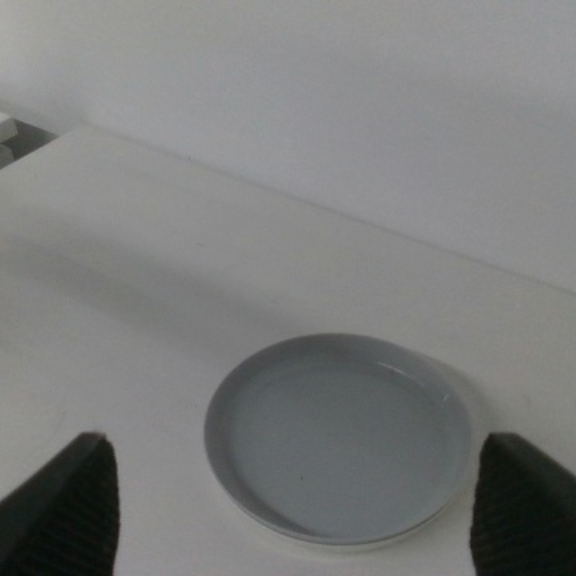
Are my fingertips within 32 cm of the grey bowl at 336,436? no
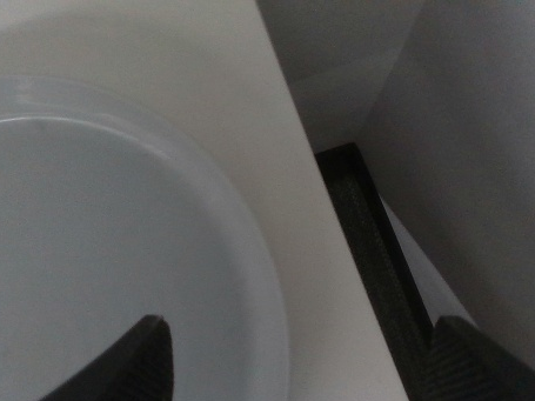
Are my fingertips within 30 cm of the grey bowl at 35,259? yes
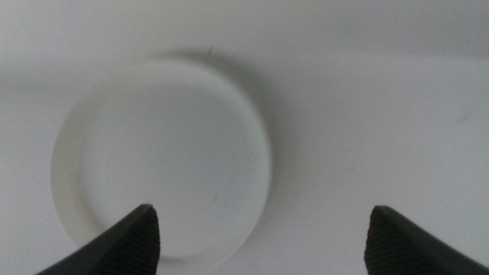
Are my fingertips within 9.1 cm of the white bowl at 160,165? no
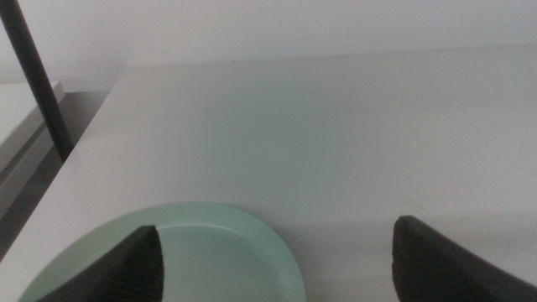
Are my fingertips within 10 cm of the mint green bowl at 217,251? no
